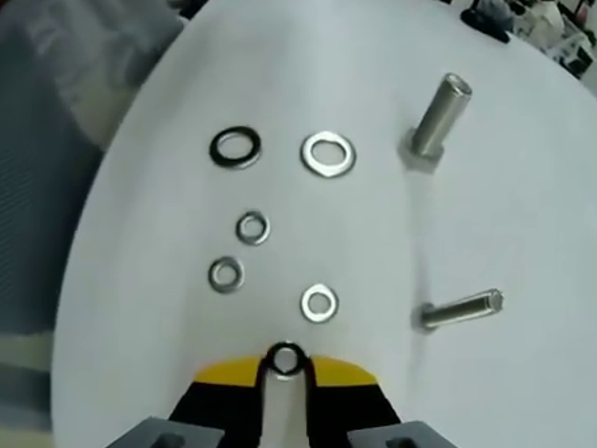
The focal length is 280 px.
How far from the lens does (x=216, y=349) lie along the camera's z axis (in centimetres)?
12.3

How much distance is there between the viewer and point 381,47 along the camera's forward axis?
236mm

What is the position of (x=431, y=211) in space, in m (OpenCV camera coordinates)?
(0.084, -0.008, 0.160)

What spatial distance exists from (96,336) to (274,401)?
107 millimetres

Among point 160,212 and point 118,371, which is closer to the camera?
point 118,371

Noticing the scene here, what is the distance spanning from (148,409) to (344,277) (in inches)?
5.06

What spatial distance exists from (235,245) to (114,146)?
12.9cm

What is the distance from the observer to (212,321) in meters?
0.129

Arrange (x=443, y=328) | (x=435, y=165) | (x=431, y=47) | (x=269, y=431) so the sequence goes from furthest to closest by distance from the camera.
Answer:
(x=431, y=47)
(x=435, y=165)
(x=443, y=328)
(x=269, y=431)

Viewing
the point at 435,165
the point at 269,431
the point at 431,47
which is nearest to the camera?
the point at 269,431

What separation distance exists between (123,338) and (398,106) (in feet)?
0.807

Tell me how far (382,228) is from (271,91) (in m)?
0.131

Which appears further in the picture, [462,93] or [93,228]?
[93,228]

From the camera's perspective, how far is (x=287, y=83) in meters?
0.200

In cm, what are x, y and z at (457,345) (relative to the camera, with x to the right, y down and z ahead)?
(9.2, 6.7, 12.8)

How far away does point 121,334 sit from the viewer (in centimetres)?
12.1

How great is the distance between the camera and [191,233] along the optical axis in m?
0.147

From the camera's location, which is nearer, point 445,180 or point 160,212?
point 160,212

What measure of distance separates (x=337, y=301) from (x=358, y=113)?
13.4 centimetres

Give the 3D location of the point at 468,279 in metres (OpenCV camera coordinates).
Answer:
(0.104, 0.032, 0.144)

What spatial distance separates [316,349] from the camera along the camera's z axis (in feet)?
0.414

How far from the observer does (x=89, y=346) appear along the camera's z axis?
11.5 cm

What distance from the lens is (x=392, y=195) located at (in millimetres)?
163
